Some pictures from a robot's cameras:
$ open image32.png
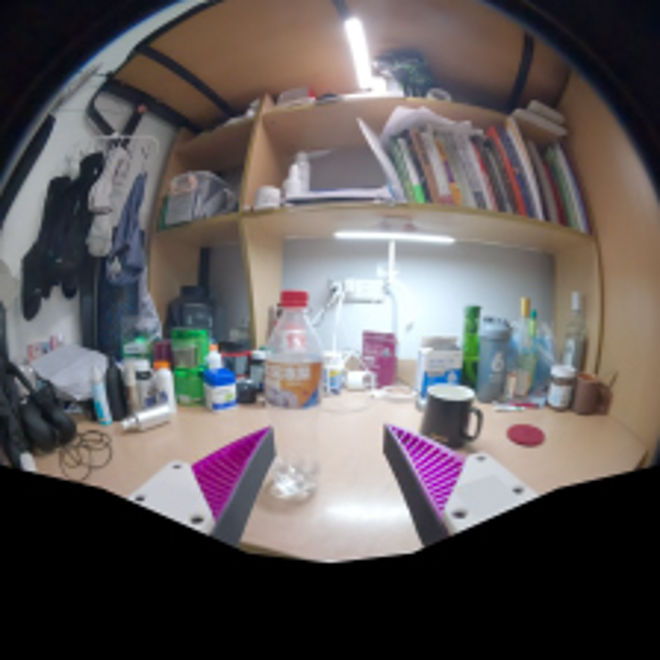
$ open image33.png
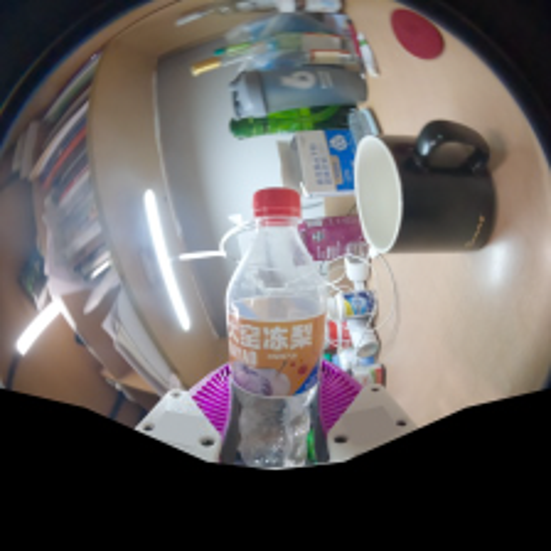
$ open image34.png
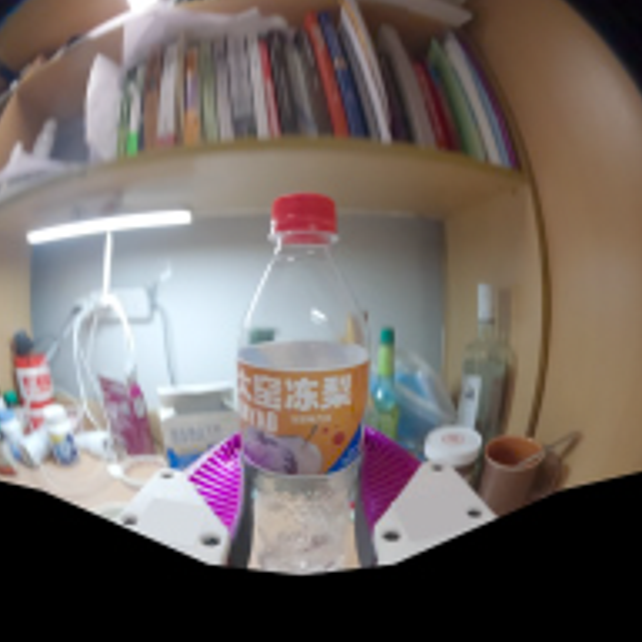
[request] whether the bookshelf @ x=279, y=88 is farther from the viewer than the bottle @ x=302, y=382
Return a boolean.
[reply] True
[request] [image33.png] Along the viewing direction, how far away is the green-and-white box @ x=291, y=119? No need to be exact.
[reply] 33 cm
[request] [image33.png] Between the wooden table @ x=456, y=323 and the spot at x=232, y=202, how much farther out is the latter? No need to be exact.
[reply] 46 cm
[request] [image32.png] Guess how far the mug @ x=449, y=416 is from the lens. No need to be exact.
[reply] 38 cm
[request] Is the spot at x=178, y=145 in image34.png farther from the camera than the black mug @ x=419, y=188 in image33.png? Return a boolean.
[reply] True
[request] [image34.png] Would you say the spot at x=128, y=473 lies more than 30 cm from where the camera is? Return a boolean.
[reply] True
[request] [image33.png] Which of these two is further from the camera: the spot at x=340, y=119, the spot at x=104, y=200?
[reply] The spot at x=340, y=119
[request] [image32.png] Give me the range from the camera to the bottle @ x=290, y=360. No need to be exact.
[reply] 25 cm
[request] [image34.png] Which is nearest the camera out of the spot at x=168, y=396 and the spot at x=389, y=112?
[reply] The spot at x=389, y=112
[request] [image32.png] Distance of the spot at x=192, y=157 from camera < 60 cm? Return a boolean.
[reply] False
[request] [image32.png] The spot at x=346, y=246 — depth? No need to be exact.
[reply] 91 cm
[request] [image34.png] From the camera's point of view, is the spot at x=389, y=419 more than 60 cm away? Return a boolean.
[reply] False
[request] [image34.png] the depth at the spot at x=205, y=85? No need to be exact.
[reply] 28 cm
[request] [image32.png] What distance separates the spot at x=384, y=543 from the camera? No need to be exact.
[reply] 19 cm
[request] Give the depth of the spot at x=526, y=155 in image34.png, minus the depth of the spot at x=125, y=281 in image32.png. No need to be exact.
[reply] -19 cm
